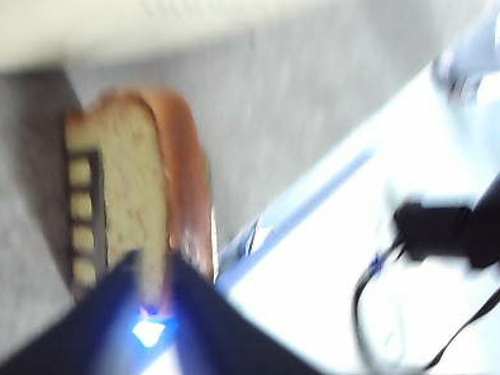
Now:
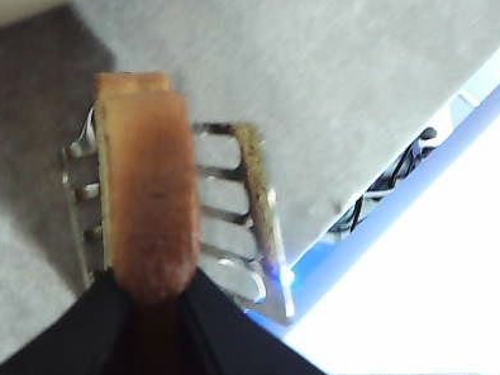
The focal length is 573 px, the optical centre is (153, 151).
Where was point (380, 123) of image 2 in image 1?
[256, 190]
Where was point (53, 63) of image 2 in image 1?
[69, 100]
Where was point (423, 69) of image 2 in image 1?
[283, 160]
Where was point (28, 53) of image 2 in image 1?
[55, 90]
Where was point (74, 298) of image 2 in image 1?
[55, 267]
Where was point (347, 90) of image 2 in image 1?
[239, 163]
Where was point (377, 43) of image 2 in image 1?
[258, 137]
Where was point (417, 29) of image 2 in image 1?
[280, 134]
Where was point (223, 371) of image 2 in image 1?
on the gripper
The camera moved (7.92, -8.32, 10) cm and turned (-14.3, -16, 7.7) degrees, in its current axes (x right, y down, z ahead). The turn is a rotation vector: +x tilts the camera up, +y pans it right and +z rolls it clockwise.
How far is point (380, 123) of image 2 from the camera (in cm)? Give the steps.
Same point in image 1: (256, 190)
Lens distortion: small
Without the rotation = (256, 190) rotated by (14.3, 16, -7.7) degrees = (434, 14)
Shift in y = 14 − 123 = -109 px
Pixels from centre = 14 − 151 = -137 px
Depth = (focal length × move down − pixels from centre × move ahead) / shift = (573 × (-8.32) − (-137) × 10) / (-109) = (-4767.36 − (-1370)) / (-109) = -3397.36 / (-109) = 31.2 cm
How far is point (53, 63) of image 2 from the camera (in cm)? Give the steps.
Same point in image 1: (69, 100)
Lens distortion: small
Without the rotation = (69, 100) rotated by (14.3, 16, -7.7) degrees = (214, -49)
Shift in x = 214 − 53 = 161 px
Pixels from centre = 214 − 153 = 61 px
Depth = (focal length × move right − pixels from centre × move ahead) / shift = (573 × 7.92 − 61 × 10) / 161 = (4538.16 − 610) / 161 = 3928.16 / 161 = 24.4 cm
